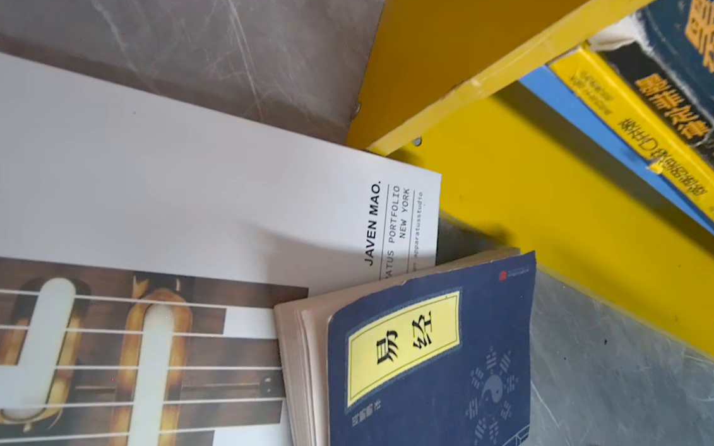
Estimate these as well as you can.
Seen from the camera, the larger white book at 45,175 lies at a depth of seventeen centimetres.
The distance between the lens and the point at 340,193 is twenty-two centimetres.
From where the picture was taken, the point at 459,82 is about seventeen centimetres away.
